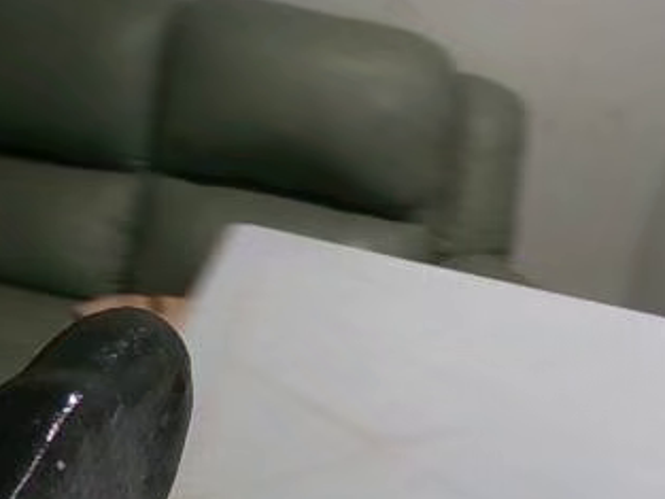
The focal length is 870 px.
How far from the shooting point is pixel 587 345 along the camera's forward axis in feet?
2.574

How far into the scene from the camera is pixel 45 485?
0.218 feet

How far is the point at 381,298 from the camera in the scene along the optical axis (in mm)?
804

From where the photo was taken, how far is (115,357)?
87 millimetres

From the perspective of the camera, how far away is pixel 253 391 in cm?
49.1

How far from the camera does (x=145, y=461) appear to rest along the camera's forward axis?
87 millimetres

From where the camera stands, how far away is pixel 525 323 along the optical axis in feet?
2.672

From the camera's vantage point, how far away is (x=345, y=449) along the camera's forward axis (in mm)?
446
